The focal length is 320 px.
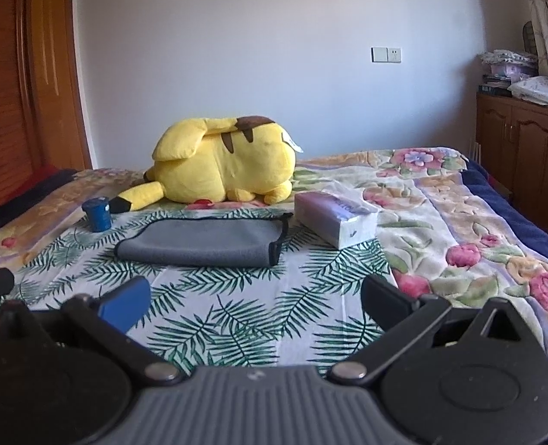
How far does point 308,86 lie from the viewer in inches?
65.82

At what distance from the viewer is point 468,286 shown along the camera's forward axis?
1.411 feet

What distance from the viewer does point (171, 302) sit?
433mm

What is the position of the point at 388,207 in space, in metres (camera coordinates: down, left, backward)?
(-0.033, -0.276, -0.735)

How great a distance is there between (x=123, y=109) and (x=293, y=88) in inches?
43.47

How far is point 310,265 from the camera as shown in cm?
50.9

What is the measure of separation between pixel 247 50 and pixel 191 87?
403 millimetres

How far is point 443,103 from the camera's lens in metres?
1.604

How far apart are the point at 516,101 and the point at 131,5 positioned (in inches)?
89.46

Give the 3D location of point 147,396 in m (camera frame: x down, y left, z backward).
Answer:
(0.032, 0.023, -0.049)

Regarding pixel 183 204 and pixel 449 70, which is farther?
pixel 449 70

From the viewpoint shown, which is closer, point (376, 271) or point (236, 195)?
point (376, 271)

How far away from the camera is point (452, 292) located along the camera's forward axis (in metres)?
0.426

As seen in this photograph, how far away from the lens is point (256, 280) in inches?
18.77

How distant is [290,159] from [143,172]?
63.3cm

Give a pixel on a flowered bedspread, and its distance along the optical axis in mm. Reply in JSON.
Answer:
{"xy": [471, 256], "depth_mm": 509}

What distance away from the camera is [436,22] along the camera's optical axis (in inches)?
55.19

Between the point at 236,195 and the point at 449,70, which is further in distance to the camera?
the point at 449,70
